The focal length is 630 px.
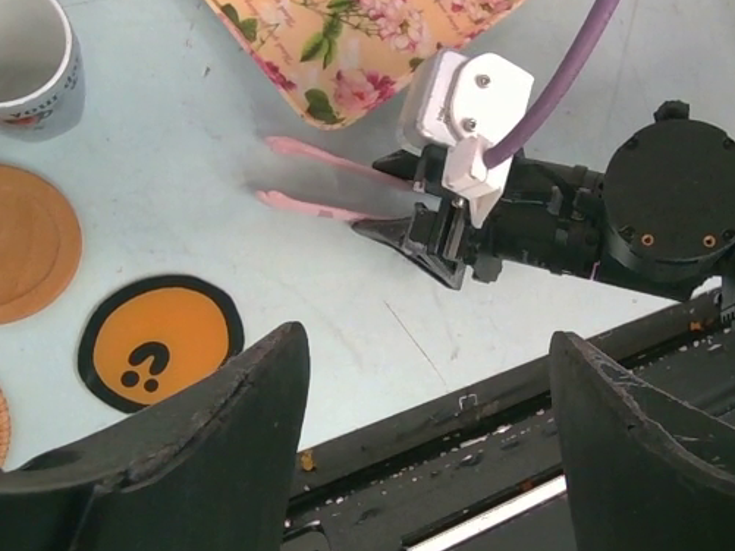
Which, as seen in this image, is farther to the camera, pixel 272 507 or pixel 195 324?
pixel 195 324

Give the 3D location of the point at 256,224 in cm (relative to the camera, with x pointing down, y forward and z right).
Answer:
(-3.2, 40.9, -6.9)

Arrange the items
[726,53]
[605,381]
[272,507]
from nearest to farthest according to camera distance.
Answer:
[605,381]
[272,507]
[726,53]

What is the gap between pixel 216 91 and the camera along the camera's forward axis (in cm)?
41.3

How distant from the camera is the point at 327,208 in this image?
41.4cm

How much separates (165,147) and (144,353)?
4.98 inches

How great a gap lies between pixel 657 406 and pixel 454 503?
349mm

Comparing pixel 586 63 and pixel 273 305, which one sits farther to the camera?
pixel 586 63

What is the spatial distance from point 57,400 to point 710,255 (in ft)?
1.126

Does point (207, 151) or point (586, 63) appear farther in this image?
point (586, 63)

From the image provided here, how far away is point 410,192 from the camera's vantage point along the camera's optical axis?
1.423 ft

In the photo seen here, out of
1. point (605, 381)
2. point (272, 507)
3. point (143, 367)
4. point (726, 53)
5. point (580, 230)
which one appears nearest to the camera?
point (605, 381)

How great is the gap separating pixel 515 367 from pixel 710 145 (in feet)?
0.799

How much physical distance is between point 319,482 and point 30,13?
0.994ft

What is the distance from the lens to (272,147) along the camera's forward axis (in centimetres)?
41.6

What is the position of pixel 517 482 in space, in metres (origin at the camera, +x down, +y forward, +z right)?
(0.143, 0.427, 0.103)

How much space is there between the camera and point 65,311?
378 mm

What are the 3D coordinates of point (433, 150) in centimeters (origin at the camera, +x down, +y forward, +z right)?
(-5.3, 26.3, 2.8)

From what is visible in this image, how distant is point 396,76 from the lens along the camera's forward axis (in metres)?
0.440

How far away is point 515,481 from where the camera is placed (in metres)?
0.426

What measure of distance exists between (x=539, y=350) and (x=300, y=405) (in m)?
0.327

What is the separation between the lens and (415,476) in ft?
1.350

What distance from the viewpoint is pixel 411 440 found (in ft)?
1.369
